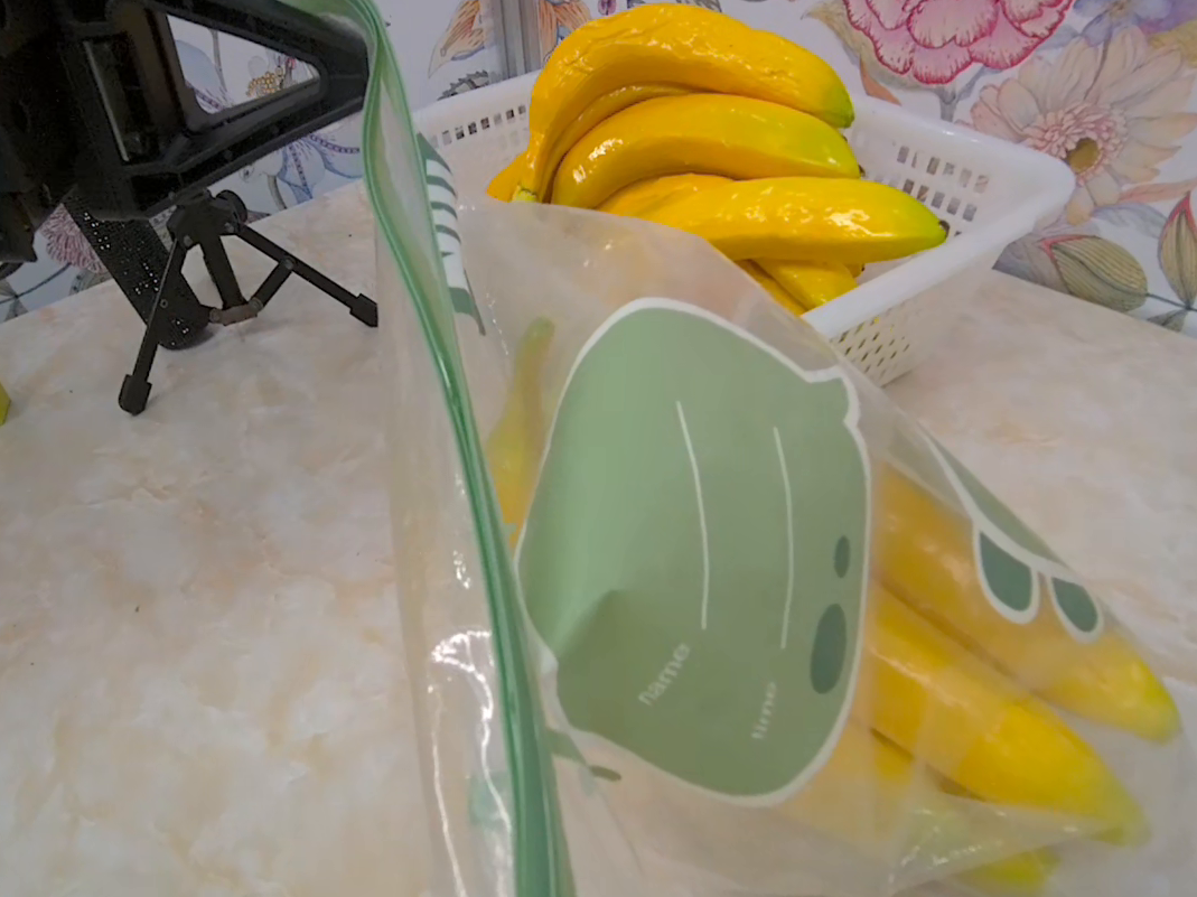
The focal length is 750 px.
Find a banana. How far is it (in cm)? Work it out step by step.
Position in the image: (718, 136)
Opposite edges: (564, 158), (834, 130)
Apparent span = sqrt((834 - 564)^2 + (158 - 130)^2) = 271 px
Physical span: about 15.8 cm
Depth = focal length * physical span / apparent span = 750 * 15.8 / 271 = 43.7 cm
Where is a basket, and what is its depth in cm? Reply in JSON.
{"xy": [972, 168], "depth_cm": 40.4}
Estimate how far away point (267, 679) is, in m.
0.342
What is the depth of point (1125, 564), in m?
0.345
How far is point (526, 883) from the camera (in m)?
0.090
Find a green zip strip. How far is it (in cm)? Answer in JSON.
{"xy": [539, 872], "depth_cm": 9.0}
